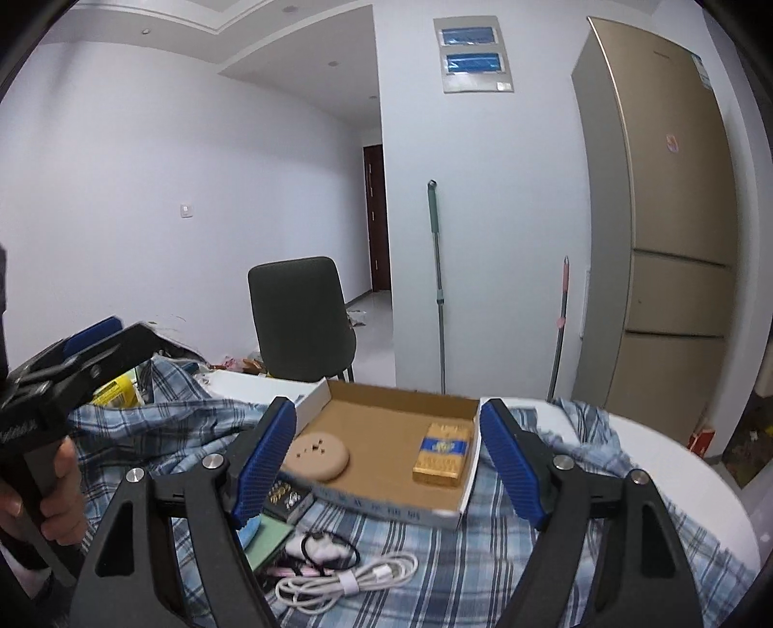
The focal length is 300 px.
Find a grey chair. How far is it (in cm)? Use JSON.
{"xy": [300, 319], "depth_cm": 113.0}
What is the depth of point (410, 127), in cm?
118.2
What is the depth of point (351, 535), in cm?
23.8
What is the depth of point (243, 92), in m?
1.663
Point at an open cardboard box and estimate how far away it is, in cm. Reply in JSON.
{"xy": [387, 425], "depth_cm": 40.1}
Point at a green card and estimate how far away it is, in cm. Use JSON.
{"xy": [271, 536], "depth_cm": 20.2}
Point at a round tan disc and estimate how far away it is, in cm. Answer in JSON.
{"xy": [317, 457], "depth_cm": 32.8}
